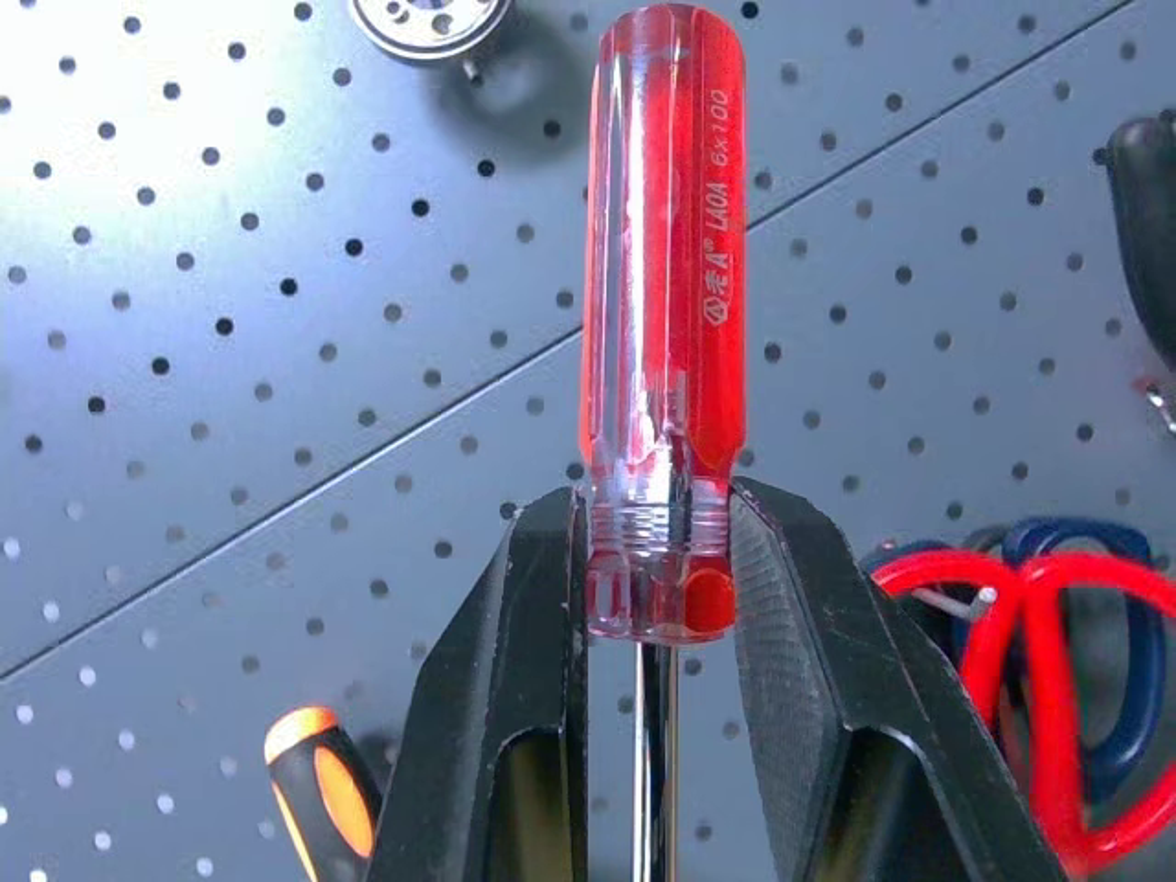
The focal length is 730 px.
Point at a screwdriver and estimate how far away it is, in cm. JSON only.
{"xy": [664, 418], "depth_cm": 10.2}
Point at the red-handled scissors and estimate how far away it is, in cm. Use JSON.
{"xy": [1026, 592], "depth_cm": 21.2}
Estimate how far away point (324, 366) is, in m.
0.249
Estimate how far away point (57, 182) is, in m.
0.248
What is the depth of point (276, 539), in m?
0.251
